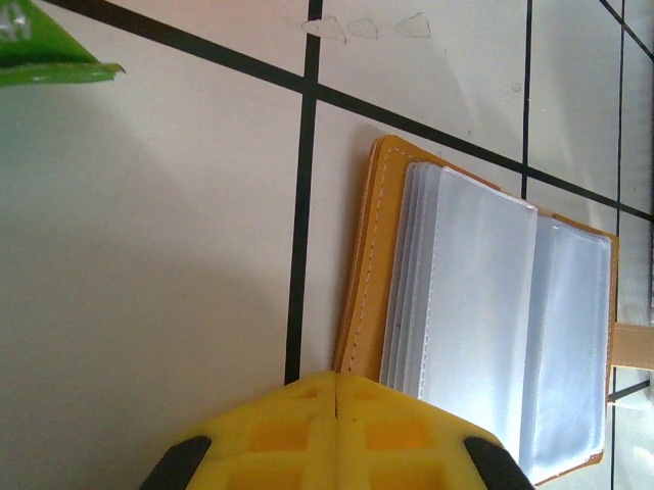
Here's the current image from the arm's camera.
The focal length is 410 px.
(1) Estimate the distance that separates point (382,392) and the open holder located at (480,327). Use mm. A rough figure will do. Reply in plain English.
Solution: Roughly 47 mm in a straight line.
(2) Under 84 mm from the camera, the open holder located at (480,327)?
Solution: No
(3) Please determine whether point (147,197) is closer to the camera than point (530,398).
Solution: Yes
